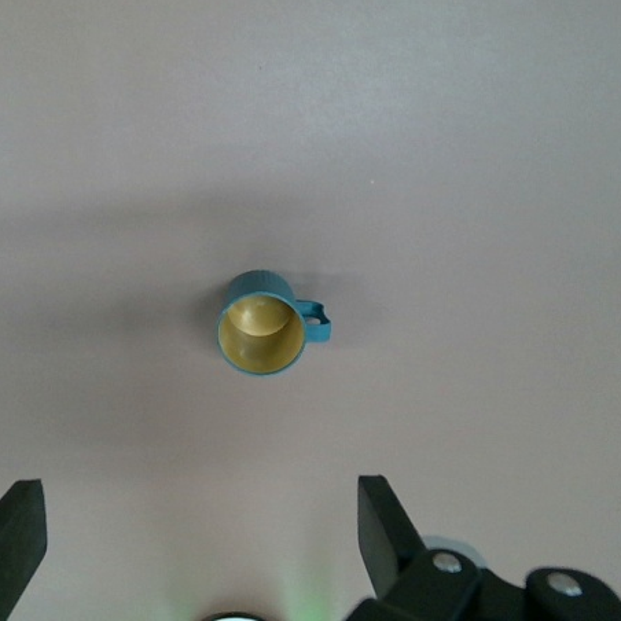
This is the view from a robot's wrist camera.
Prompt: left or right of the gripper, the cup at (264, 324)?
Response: For the cup at (264, 324), it's right.

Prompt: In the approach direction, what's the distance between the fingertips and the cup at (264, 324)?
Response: About 0.410 m, forward only.

